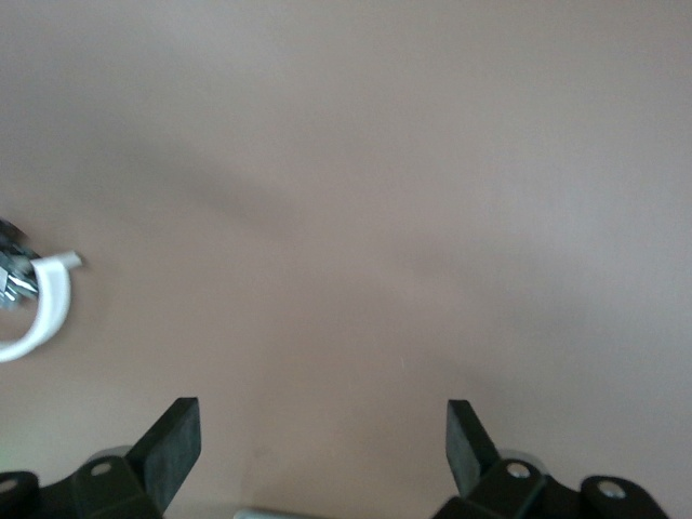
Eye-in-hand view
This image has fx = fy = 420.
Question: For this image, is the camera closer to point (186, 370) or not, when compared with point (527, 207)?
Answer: No

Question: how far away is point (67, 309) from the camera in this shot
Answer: Around 40.6 centimetres

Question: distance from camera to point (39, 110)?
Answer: Around 35.5 centimetres

